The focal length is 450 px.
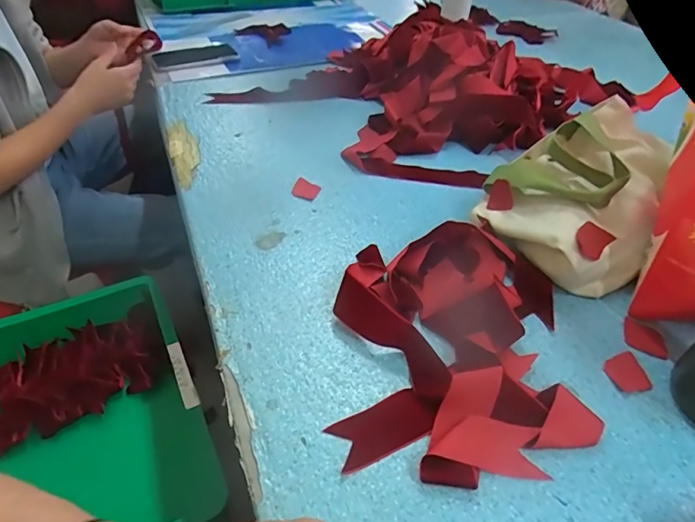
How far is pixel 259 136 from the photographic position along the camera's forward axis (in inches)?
26.62

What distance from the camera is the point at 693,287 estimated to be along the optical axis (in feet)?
1.26

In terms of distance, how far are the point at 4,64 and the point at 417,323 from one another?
649 mm

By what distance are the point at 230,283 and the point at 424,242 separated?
0.660 ft

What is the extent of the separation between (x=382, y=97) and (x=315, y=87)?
15.9 cm

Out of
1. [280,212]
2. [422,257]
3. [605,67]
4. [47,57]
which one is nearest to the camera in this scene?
[422,257]

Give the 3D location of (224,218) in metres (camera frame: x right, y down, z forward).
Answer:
(-0.144, -0.050, 0.521)

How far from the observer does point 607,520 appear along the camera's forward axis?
0.990 ft

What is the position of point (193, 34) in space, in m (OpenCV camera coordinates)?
(-0.337, -0.495, 0.975)

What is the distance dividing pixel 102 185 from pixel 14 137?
0.35 m

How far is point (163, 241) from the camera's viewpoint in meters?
0.82

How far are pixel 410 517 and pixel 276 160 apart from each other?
476mm

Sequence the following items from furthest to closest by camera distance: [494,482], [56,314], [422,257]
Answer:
[56,314]
[422,257]
[494,482]

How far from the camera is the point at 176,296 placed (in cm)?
121.5

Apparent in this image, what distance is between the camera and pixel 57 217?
0.72 m

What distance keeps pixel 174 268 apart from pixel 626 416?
106.1cm

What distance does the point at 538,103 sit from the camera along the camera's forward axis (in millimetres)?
703

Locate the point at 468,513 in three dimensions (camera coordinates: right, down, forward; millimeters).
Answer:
(82, 170, 302)

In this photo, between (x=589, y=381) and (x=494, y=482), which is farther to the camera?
(x=589, y=381)

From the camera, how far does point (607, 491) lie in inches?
12.45

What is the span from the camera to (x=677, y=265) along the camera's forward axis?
388 mm
